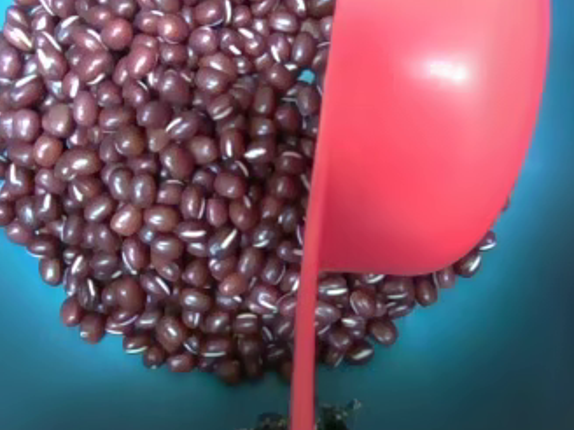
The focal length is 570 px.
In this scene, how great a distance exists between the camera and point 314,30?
0.447 feet

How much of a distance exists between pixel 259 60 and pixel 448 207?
0.212 feet

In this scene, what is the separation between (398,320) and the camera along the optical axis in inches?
5.52

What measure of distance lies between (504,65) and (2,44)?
0.371ft

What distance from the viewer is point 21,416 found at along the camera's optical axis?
0.375 ft

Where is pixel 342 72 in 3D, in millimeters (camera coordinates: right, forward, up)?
(9, 91, 23)

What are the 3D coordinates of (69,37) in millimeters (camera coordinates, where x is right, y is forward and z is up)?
(-50, 135, 41)

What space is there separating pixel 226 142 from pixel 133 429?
0.066m

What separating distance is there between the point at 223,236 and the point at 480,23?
2.78 inches

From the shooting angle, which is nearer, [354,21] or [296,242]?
[354,21]

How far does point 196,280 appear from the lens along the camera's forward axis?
0.436ft

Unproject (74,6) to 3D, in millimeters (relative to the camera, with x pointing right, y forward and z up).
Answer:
(-49, 137, 49)

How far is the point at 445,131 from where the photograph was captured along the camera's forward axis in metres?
0.090

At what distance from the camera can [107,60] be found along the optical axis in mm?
134

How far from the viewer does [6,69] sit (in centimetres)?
13.6

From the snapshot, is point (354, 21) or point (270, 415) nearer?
point (354, 21)

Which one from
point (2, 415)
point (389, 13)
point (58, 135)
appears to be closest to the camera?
point (389, 13)

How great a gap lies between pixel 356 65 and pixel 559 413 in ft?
0.225

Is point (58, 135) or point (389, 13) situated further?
point (58, 135)

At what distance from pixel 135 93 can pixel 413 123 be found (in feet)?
0.234

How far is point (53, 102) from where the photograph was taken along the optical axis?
13.7 centimetres

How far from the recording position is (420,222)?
95mm

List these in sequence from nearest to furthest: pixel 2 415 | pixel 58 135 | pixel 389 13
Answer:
pixel 389 13 < pixel 2 415 < pixel 58 135
